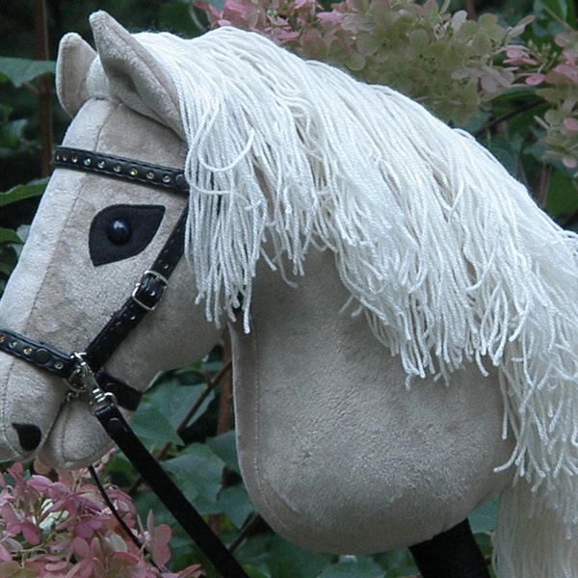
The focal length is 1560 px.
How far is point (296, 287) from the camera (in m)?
1.10
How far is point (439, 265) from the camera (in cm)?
108.3
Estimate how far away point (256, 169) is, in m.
1.08
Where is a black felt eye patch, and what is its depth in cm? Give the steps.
Pixel: (122, 231)
Edge pixels: (90, 251), (164, 207)
Size in the image = sqrt((164 - 90)**2 + (251 - 207)**2) = 86 px
True size ~ 6.0 cm
Distance = focal length * true size / size in the image = 1560 * 6.0 / 86 = 108.8 cm
